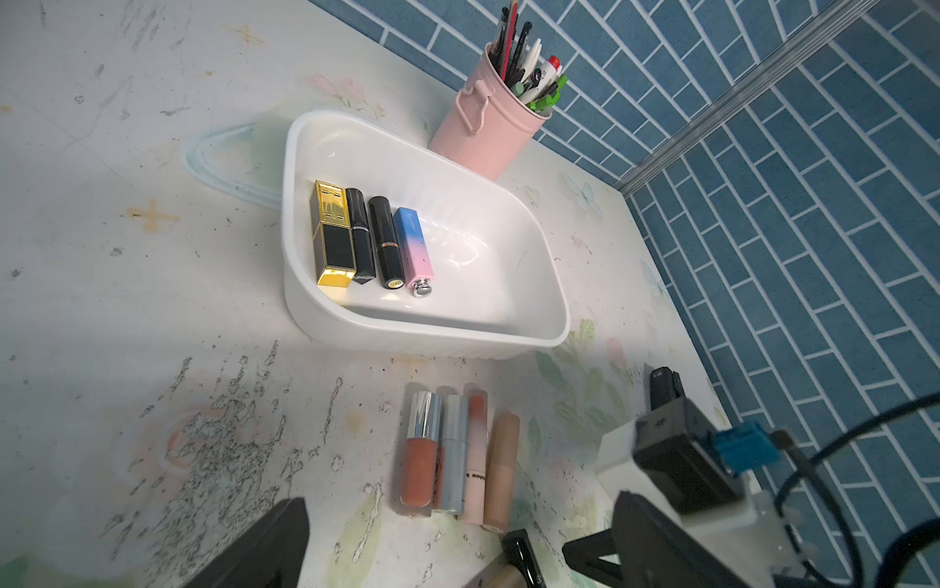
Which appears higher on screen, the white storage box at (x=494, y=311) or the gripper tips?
The white storage box at (x=494, y=311) is higher in the picture.
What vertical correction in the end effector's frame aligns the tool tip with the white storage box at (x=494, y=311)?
The gripper should go 6.7 centimeters down.
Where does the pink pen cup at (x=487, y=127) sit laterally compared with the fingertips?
Probably 3.0 centimeters to the right.
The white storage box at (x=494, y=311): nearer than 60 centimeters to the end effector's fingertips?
yes
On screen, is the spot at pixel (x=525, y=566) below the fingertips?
Yes.
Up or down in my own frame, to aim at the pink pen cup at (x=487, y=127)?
The answer is up.
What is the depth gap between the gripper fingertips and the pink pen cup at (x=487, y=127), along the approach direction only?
Looks like 32.7 centimeters.
